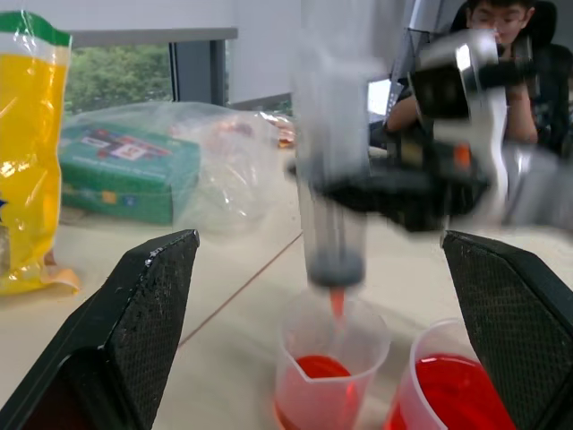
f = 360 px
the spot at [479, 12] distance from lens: 41in
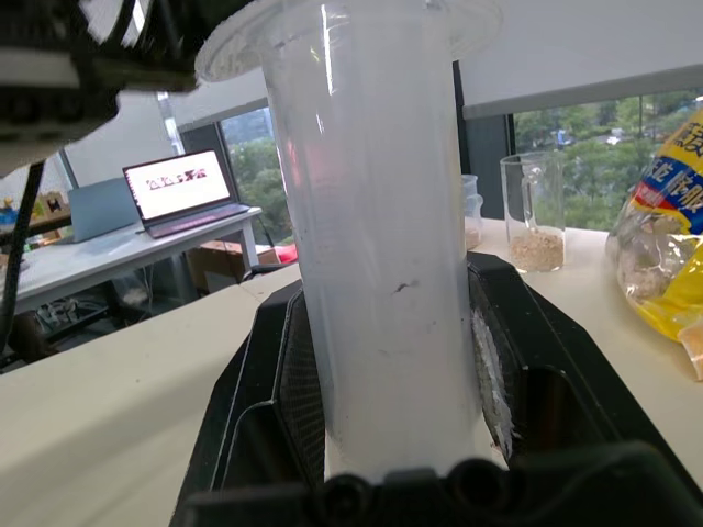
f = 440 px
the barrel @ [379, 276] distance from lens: 3in
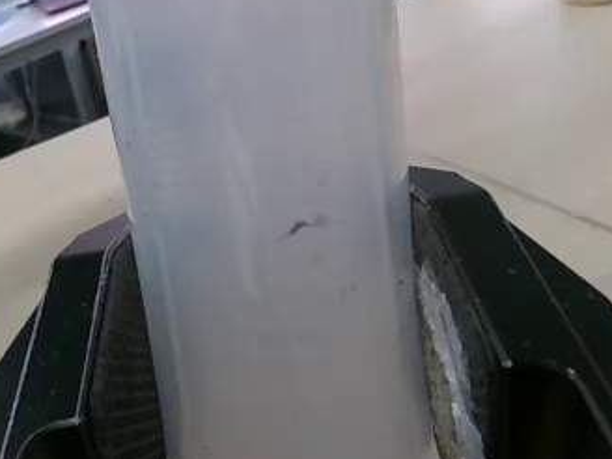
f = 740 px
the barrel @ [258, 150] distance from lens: 3in
